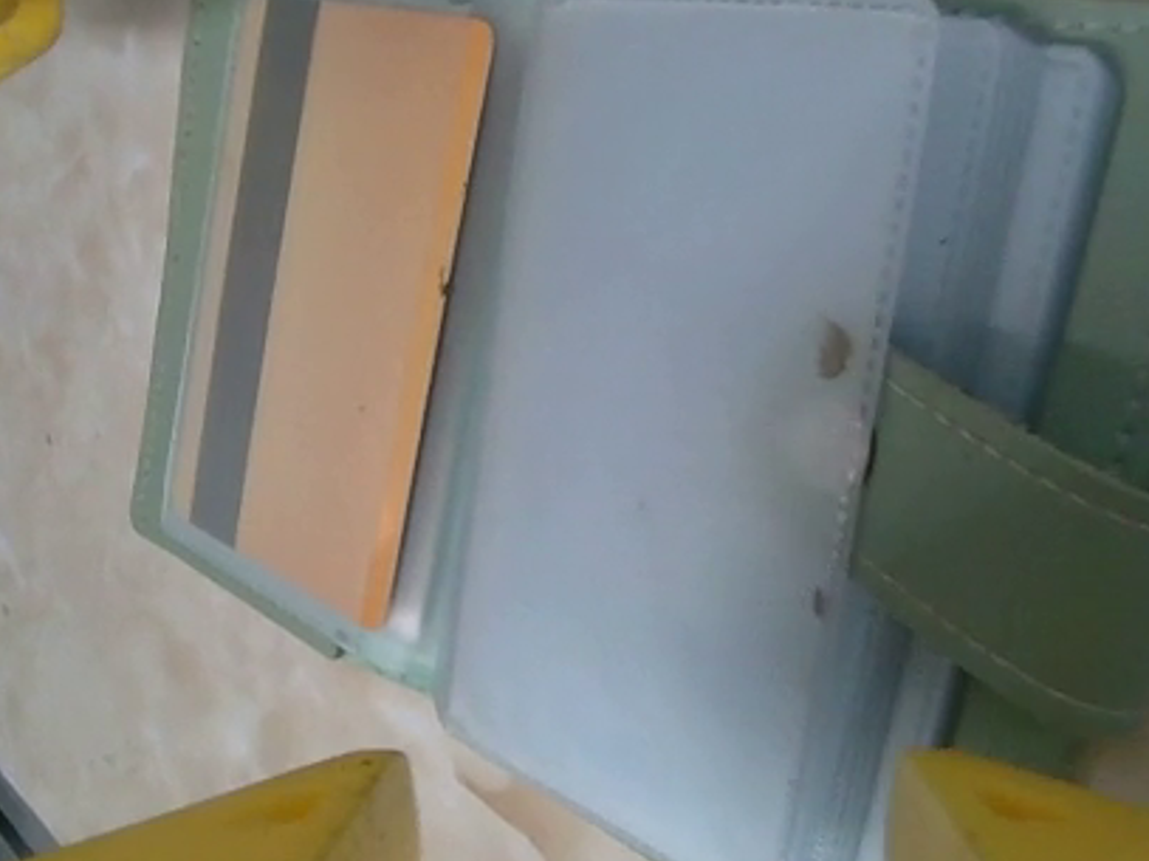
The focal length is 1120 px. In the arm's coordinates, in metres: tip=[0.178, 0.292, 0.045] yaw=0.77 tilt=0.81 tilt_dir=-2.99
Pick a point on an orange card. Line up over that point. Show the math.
Orange card: pixel (351, 303)
Spot straight below the gripper: (806, 733)
Error right in the image: about -0.076 m
Error up in the image: about 0.046 m
Image right, in the arm's axes = (cos(yaw), sin(yaw)) = (cos(0.77), sin(0.77)) = (0.718, 0.696)
Image up, in the arm's axes = (-sin(yaw), cos(yaw)) = (-0.696, 0.718)
Move = error right * image right + error up * image up = -0.076 * (0.718, 0.696) + 0.046 * (-0.696, 0.718) = (-0.087, -0.020) m
New position = tip + move = (0.178, 0.292) + (-0.087, -0.020) = (0.091, 0.272) m
Length of the move = sqrt((-0.087)^2 + (-0.020)^2) = 0.089 m
Lined up already (within 0.02 m)? 0.089 >= 0.02, so no
